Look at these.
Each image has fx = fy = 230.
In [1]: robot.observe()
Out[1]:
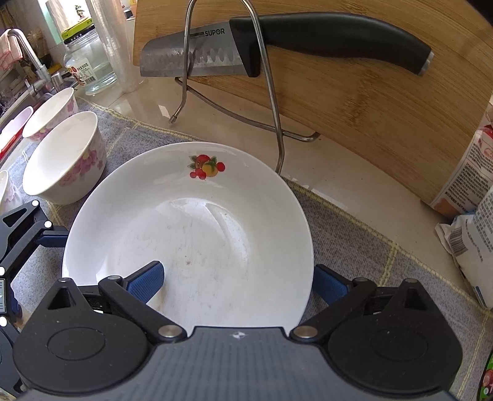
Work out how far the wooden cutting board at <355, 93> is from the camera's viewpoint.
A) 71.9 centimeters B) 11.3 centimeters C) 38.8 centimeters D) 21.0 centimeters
B
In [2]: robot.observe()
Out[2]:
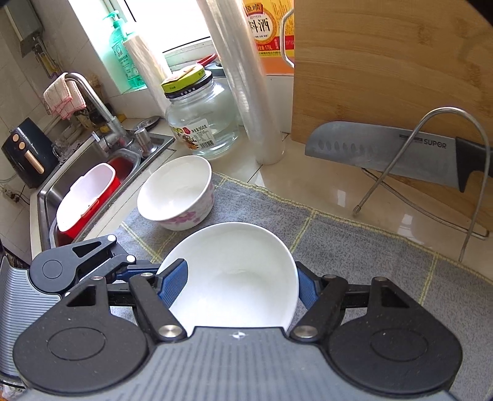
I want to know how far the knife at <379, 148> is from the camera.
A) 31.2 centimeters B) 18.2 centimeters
B
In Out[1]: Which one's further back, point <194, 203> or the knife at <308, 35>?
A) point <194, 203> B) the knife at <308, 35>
A
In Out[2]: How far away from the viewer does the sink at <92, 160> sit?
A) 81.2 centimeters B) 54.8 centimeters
A
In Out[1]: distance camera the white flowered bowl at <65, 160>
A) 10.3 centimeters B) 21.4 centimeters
B
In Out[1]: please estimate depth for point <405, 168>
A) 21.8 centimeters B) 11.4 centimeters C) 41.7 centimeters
B
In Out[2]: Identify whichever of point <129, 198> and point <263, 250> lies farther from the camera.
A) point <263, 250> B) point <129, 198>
B
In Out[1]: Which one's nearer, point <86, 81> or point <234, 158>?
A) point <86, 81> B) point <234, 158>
B
